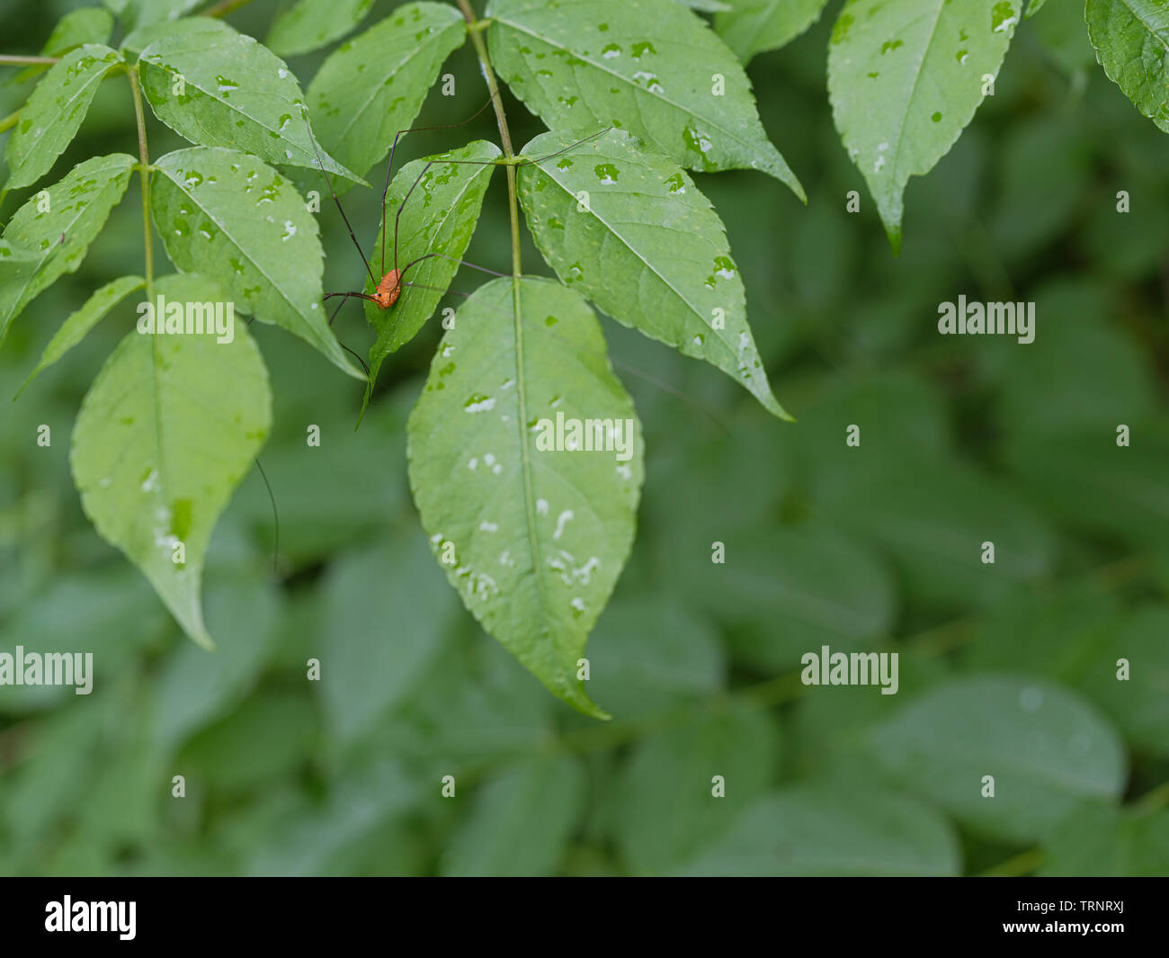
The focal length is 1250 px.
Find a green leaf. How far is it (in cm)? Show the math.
Location: (519, 487)
Opposite edges: (509, 277), (557, 695)
Apparent span = sqrt((557 - 509)^2 + (695 - 277)^2) = 421 px
Actual span: about 6.7 cm
Distance = focal length * actual span / apparent span = 1250 * 6.7 / 421 = 19.9 cm
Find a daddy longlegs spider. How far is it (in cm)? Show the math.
Location: (397, 273)
Opposite edges: (328, 323), (490, 101)
Apparent span = sqrt((490 - 328)^2 + (323 - 101)^2) = 275 px
Actual span: about 4.7 cm
Distance = focal length * actual span / apparent span = 1250 * 4.7 / 275 = 21.4 cm
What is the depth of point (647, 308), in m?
0.206
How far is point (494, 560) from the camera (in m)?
0.197
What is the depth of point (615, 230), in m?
0.210
